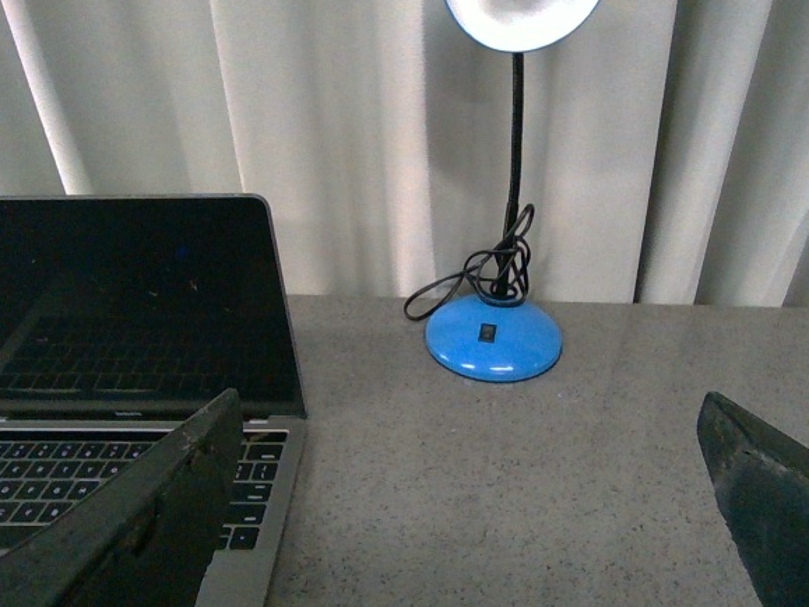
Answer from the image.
<question>how far left or right do the fingers have to go to be in line with the laptop at pixel 62,470</question>
<answer>11.1 inches left</answer>
<question>how far is the blue-based desk lamp at pixel 496,337 off the gripper centerline, left or right?</question>
<answer>2.7 inches right</answer>
<question>How much approach distance remains between the fingertips and the laptop at pixel 62,470?</question>
<answer>8.6 inches</answer>
